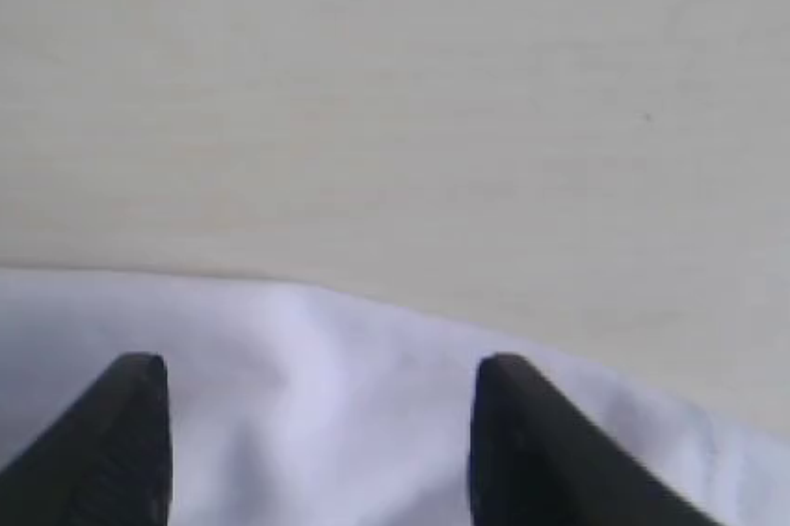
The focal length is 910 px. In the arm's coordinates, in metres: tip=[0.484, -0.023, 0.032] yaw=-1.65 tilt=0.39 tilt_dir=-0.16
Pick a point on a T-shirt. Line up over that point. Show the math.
T-shirt: at (320, 484)
Where the gripper would land: (297, 343)
Offset right in the image ≈ 0.005 m
Offset up in the image ≈ -0.026 m
Image right, in the arm's axes = (cos(yaw), sin(yaw)) = (cos(-1.65), sin(-1.65)) = (-0.079, -0.997)
Image up, in the arm's axes = (-sin(yaw), cos(yaw)) = (0.997, -0.079)
Move = offset right * image right + offset up * image up = 0.005 * (-0.079, -0.997) + (-0.026) * (0.997, -0.079) = (-0.026, -0.003) m
Target = tip + move = (0.484, -0.023) + (-0.026, -0.003) = (0.458, -0.026) m
Length of the move = sqrt((-0.026)^2 + (-0.003)^2) = 0.026 m
Lined up before moving (within 0.02 m)? 0.026 >= 0.02, so no
